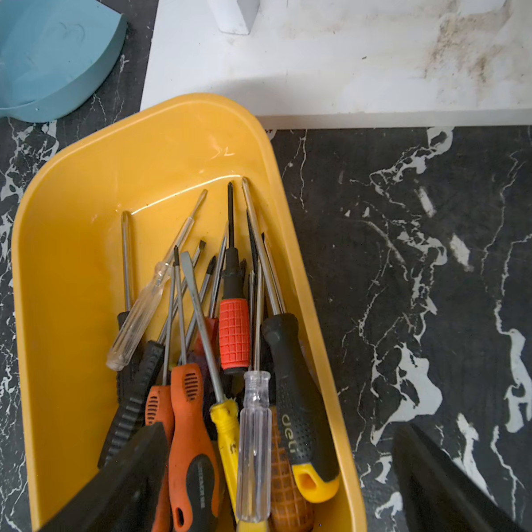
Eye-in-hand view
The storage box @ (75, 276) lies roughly 19 centimeters from the fingertips.
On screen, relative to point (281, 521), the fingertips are higher.
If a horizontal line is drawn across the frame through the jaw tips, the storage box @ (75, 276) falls above it.
